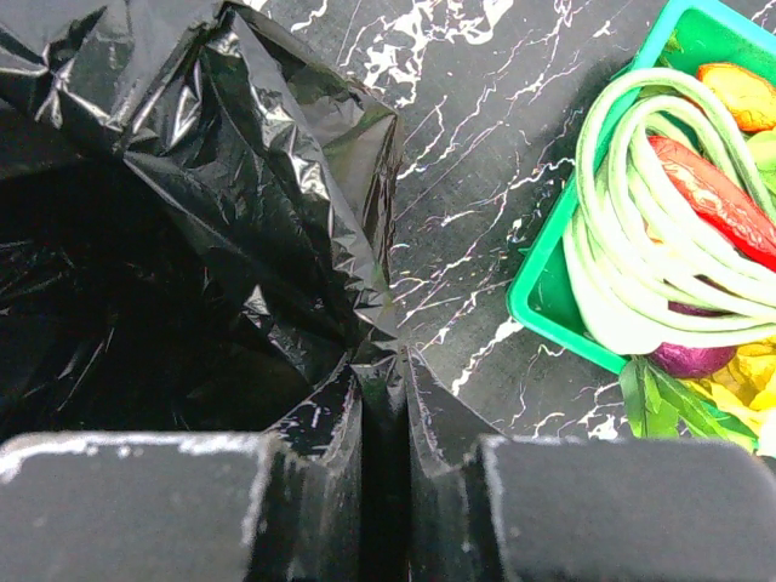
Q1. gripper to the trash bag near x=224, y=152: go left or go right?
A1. Left.

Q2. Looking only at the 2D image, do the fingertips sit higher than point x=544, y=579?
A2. Yes.

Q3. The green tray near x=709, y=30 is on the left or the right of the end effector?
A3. Right.

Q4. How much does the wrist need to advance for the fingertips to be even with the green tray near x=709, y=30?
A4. Approximately 26.1 cm.

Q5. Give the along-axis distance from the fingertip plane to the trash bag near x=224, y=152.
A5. Approximately 0.6 cm.

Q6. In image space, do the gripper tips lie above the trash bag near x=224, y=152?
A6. No.

